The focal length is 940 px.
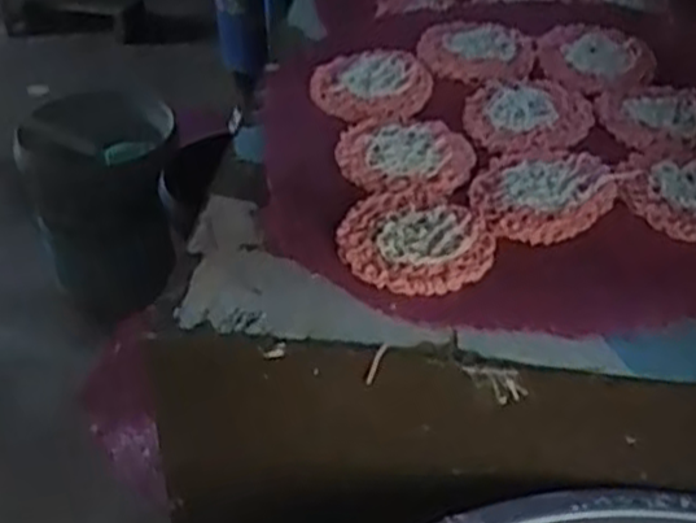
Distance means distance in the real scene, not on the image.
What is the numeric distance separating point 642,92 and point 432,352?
265mm

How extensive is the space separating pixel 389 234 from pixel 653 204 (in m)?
0.14

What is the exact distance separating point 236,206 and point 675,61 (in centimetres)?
31.4

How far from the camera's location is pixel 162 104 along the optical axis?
1.71 metres

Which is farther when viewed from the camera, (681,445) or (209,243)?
(209,243)

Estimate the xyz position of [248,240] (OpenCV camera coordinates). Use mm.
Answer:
(-54, -11, 504)

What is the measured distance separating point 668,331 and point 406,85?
0.812 ft

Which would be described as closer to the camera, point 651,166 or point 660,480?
point 660,480

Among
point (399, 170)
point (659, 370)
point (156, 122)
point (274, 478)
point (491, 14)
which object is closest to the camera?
point (659, 370)

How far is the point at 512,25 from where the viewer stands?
2.143ft

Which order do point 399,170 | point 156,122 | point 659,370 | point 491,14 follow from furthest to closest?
point 156,122 → point 491,14 → point 399,170 → point 659,370

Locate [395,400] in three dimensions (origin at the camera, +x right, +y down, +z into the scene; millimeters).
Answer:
(22, 64, 435)

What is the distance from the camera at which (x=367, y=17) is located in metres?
0.67

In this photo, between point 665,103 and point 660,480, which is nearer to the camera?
point 660,480

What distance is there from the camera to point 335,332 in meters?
0.43

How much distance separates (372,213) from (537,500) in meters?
0.17

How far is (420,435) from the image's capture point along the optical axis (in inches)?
17.51

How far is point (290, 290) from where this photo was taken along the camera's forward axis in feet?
1.48

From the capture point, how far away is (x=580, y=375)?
0.41 meters

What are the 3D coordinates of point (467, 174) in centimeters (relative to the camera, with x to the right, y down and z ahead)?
(6.8, -4.9, 53.4)

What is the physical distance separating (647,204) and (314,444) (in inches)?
8.46

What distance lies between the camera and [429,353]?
0.43 m

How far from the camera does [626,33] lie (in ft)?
2.14
